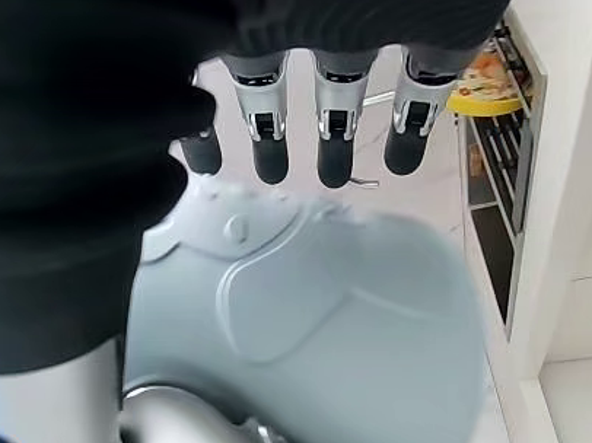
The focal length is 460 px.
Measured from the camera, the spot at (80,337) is 3 inches away.
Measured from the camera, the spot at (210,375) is 6 inches away.
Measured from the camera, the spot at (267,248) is 7 inches away.
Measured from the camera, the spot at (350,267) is 7 inches away.
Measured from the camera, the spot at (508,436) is 38 inches away.
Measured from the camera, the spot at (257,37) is 3 inches away.
